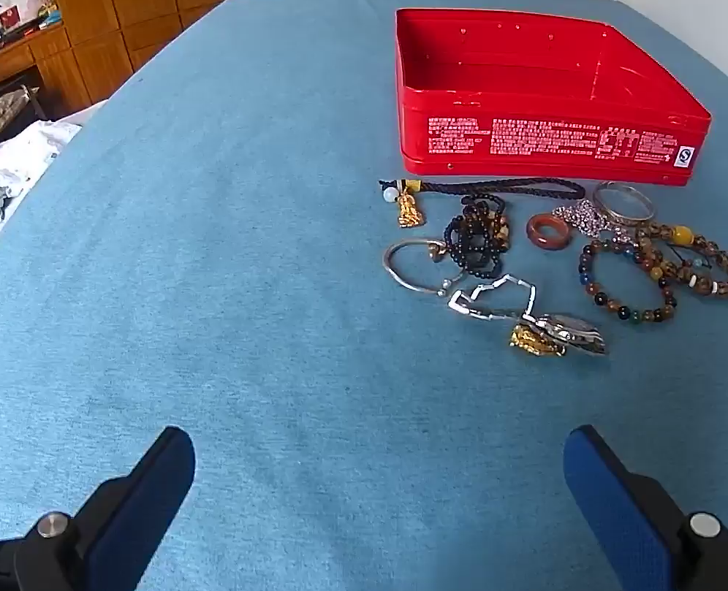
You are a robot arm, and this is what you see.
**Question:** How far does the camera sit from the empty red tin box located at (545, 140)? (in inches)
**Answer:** 10.7in

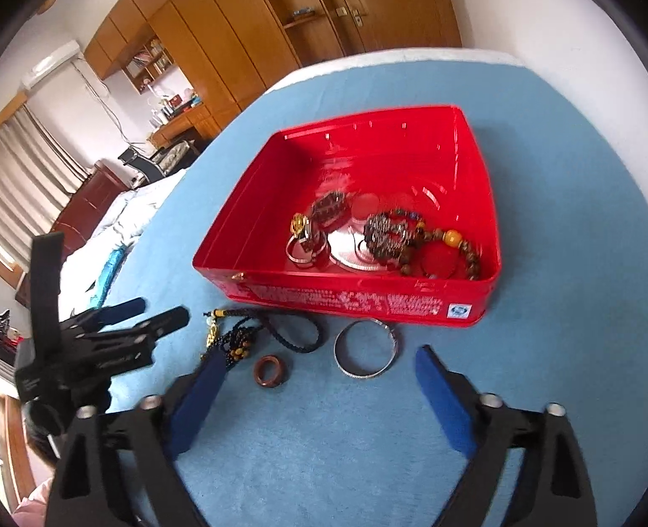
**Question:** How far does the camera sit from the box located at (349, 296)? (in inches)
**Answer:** 6.5in

